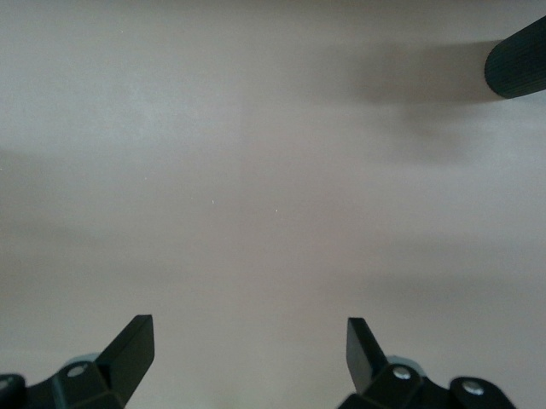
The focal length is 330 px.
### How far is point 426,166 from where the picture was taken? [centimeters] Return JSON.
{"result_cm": 57}

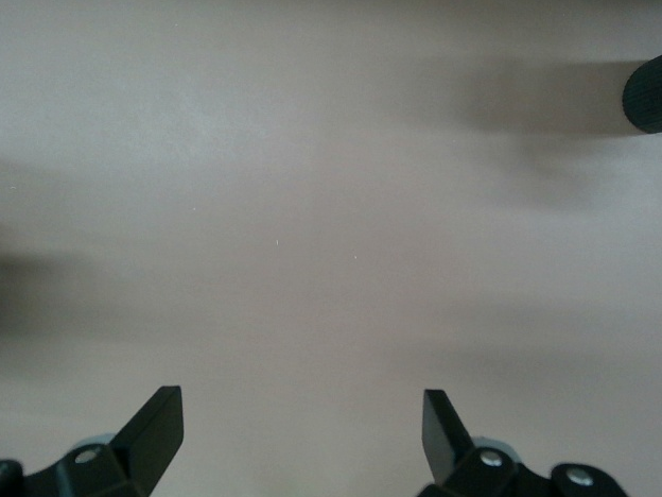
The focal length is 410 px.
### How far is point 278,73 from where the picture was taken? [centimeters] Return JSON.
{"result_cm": 57}

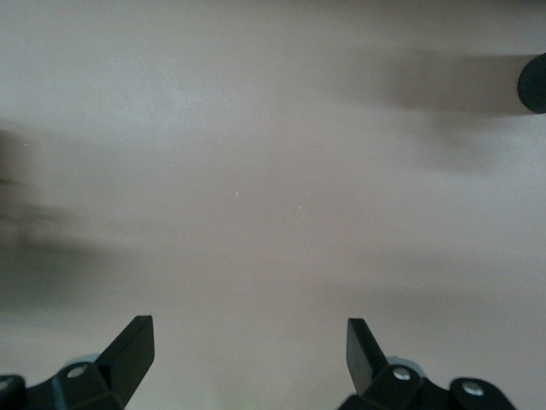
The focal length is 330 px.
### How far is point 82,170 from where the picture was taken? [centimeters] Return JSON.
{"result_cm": 61}

